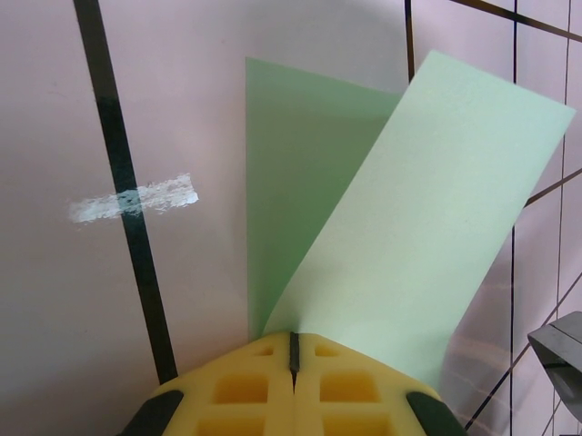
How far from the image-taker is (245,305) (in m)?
0.086

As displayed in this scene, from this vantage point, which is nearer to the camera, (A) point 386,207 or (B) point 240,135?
(B) point 240,135

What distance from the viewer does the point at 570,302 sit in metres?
0.313

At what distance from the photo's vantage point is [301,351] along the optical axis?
0.259 feet

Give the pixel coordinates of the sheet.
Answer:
[427,228]

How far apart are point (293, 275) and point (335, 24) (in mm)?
69

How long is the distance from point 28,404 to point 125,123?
51 millimetres

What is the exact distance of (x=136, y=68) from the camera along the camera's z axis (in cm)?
6.6

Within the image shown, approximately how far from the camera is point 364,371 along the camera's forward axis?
2.81 inches

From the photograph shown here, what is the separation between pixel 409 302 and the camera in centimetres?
12.5

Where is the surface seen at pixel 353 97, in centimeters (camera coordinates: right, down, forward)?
(1.9, -3.6, 10.5)

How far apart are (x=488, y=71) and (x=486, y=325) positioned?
128mm

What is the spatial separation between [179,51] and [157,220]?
34mm

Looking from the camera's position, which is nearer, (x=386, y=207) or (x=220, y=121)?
(x=220, y=121)

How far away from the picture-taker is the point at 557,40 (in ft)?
0.743

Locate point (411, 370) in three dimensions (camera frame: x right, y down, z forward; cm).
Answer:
(4.7, 5.8, 13.8)

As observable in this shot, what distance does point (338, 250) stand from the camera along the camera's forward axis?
101mm

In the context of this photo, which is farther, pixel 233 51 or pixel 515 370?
pixel 515 370
